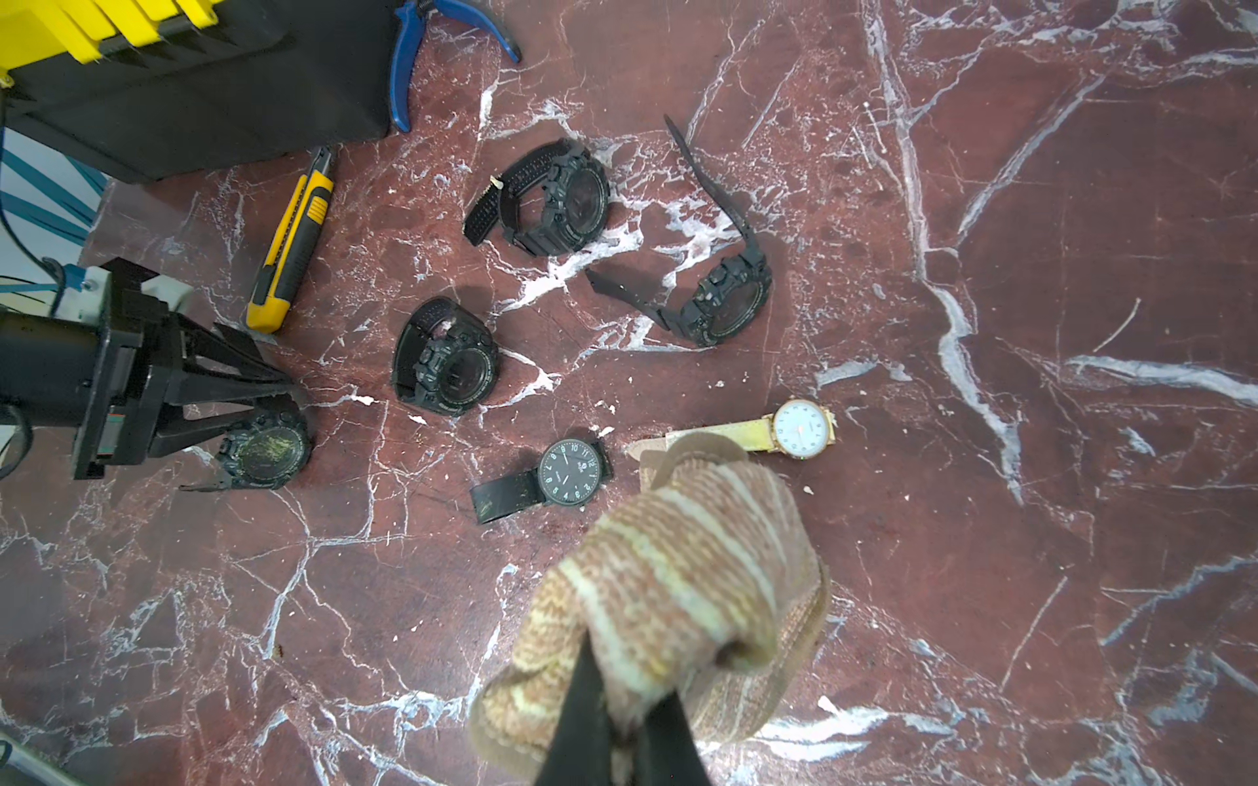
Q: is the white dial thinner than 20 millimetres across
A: No.
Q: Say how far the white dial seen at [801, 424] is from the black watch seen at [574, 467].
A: About 136 millimetres.
